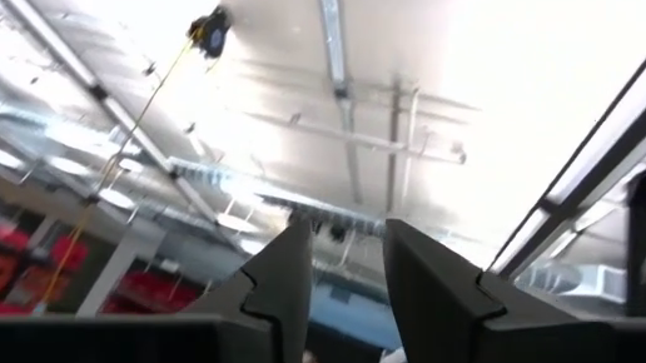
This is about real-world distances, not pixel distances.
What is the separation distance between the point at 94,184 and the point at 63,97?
1.60 m

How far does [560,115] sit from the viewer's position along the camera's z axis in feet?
7.32

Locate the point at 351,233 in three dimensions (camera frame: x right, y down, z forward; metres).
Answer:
(0.292, 0.541, 4.281)

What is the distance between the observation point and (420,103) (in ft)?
8.47

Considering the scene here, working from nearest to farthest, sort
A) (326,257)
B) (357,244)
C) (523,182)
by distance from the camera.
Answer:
1. (523,182)
2. (357,244)
3. (326,257)

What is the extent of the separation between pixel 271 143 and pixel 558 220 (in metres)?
2.48

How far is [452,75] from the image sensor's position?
229.1 cm

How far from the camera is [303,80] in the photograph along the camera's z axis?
9.292ft

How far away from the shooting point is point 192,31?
8.719 ft

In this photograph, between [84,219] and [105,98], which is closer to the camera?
[105,98]

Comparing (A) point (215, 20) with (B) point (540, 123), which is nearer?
(B) point (540, 123)

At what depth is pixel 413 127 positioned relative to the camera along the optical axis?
2.80m

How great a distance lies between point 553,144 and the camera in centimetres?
243.8

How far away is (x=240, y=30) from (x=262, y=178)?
1.81 m

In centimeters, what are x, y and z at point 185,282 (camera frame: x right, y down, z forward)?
(-164.8, 120.7, 486.9)

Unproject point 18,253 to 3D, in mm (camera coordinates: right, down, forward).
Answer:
(-2084, 491, 2729)

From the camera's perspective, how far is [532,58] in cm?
198.6

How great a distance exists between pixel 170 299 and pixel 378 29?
3902 mm

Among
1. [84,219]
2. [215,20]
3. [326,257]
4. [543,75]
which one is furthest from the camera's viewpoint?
[84,219]

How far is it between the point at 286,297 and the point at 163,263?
540.0 centimetres

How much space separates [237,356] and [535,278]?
4010mm

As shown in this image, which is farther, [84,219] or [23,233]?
[84,219]

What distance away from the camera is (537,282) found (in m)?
3.50
